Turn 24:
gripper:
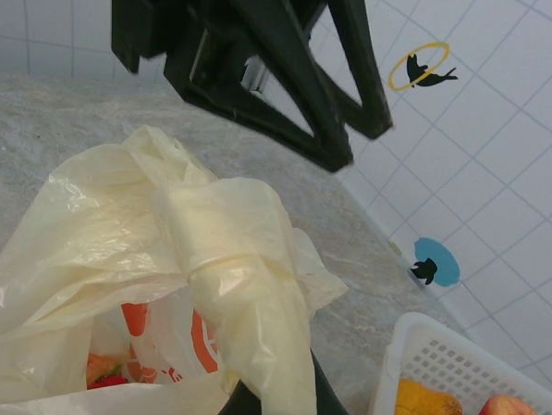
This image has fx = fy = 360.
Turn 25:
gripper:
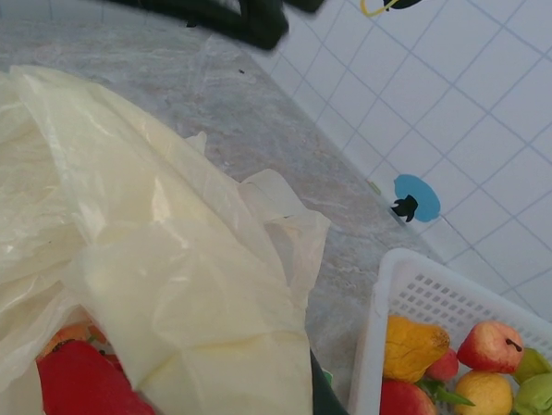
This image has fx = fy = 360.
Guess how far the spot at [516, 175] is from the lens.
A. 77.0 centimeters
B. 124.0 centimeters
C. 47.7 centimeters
C
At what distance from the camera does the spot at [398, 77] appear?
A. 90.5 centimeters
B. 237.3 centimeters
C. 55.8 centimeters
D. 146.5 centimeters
C
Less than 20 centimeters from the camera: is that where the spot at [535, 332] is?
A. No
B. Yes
A
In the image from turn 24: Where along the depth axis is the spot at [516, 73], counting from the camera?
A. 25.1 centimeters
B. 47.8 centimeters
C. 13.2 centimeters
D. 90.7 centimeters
B
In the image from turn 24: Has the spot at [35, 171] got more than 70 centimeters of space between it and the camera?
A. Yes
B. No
B
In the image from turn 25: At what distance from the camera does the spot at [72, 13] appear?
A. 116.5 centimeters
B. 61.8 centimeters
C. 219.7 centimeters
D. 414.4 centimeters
B
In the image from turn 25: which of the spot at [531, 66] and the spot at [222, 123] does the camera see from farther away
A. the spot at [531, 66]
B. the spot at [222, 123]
B
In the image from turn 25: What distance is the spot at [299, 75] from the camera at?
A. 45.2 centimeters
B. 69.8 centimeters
B
